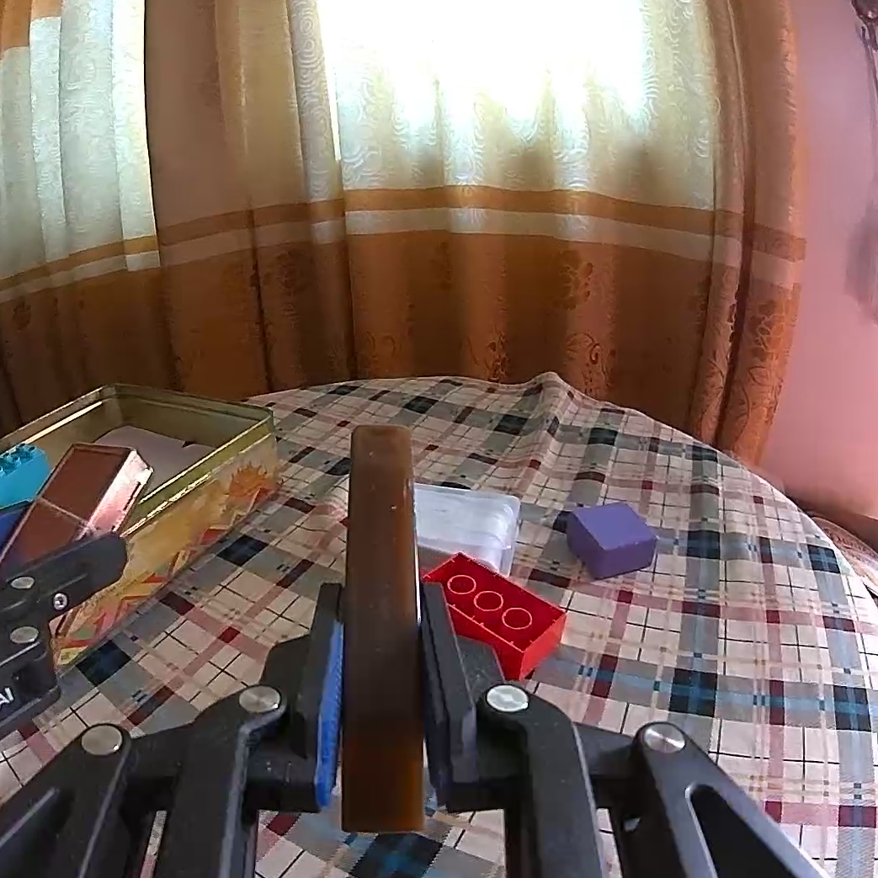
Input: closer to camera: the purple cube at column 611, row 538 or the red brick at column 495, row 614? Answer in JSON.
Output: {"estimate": "red brick"}
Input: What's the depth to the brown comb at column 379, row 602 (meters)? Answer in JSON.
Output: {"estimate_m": 0.109}
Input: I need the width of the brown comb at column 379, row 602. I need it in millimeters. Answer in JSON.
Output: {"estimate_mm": 16}
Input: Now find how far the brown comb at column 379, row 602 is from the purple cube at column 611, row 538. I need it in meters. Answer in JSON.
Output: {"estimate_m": 0.183}
